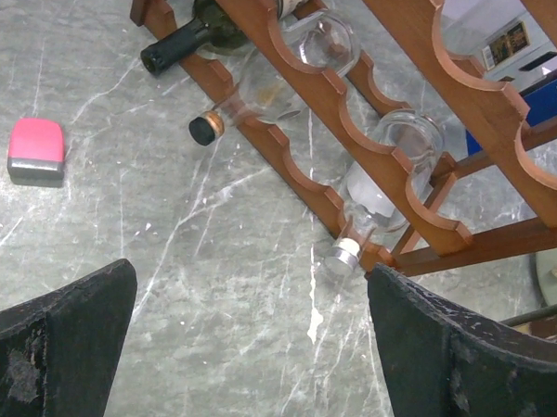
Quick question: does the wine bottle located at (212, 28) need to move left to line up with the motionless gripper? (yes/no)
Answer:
no
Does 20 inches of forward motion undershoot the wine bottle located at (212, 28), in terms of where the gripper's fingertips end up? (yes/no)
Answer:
no
